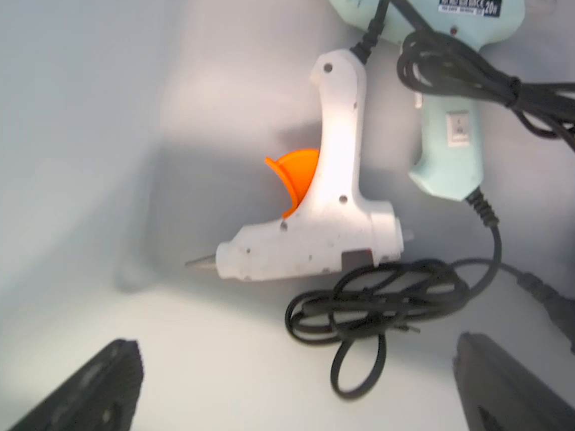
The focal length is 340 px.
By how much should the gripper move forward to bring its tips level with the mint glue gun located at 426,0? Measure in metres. Approx. 0.116 m.
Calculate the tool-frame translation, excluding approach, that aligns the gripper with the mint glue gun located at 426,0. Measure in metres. Right: 0.058 m and up: 0.085 m.
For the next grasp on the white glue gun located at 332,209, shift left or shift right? Right.
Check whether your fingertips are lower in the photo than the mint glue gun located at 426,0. Yes.
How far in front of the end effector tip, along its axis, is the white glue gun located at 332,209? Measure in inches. Approx. 3.6 in.
